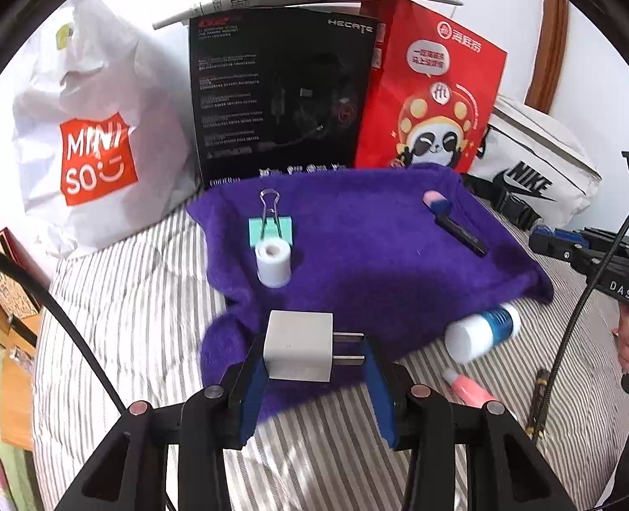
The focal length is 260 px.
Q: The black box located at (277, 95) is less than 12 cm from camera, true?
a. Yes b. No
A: b
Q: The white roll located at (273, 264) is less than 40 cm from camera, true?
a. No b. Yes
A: b
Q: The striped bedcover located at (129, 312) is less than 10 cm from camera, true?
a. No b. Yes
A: a
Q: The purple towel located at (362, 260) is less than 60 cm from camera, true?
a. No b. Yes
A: b
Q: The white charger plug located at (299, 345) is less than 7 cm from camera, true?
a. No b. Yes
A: a
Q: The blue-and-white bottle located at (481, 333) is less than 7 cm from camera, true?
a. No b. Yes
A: a
